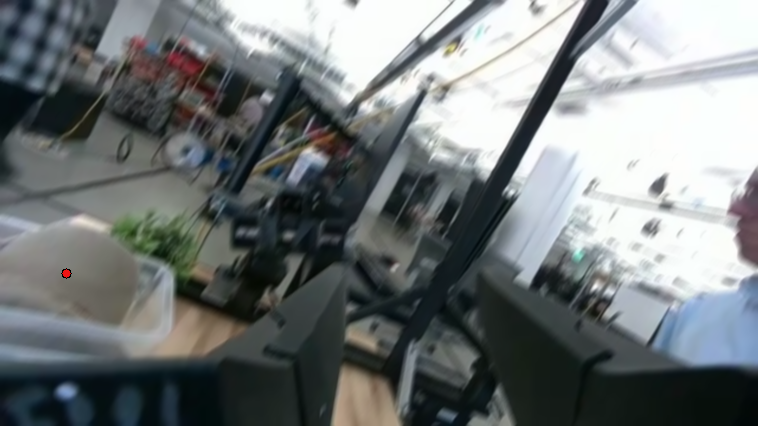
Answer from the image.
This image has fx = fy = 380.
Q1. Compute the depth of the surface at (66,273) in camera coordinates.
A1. It's 37.5 centimeters away.

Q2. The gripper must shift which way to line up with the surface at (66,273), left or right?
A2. I'm going with left.

